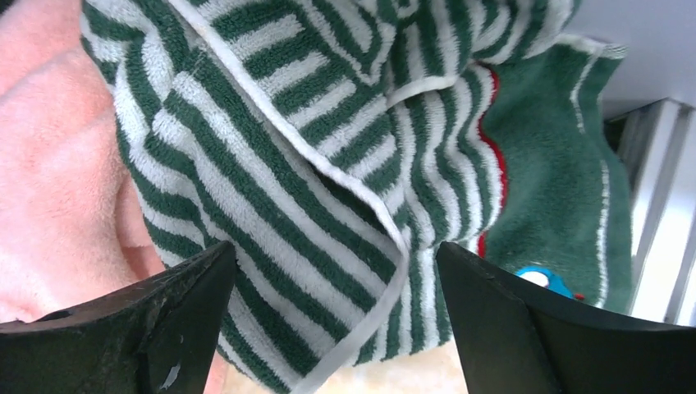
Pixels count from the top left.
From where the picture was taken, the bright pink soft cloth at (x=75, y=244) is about 15.9 centimeters away.
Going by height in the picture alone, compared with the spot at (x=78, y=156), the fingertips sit lower.
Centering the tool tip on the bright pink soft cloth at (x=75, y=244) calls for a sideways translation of 12.0 centimeters left.
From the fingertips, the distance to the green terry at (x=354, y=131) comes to 4.8 centimeters.
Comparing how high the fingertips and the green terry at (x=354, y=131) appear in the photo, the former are lower.
